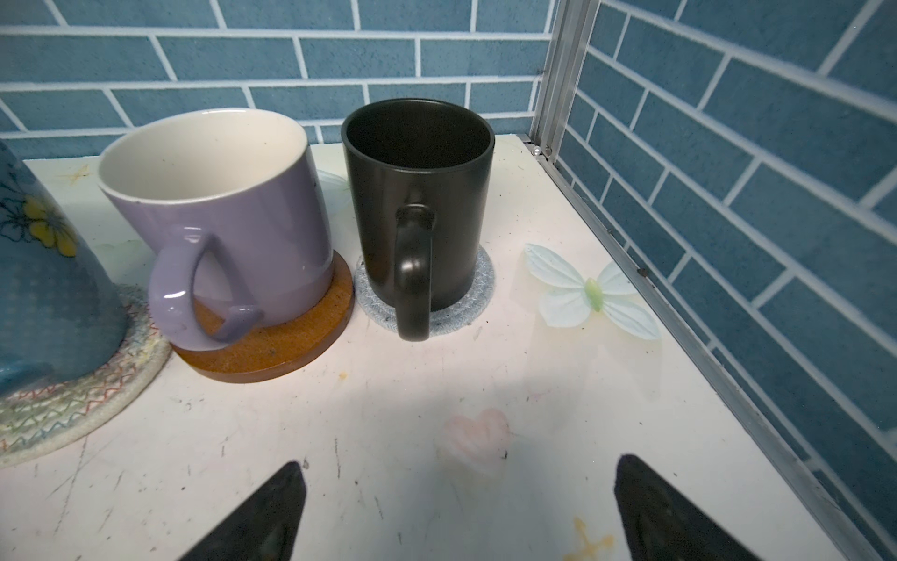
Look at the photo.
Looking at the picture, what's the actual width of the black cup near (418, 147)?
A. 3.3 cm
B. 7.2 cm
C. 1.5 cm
B
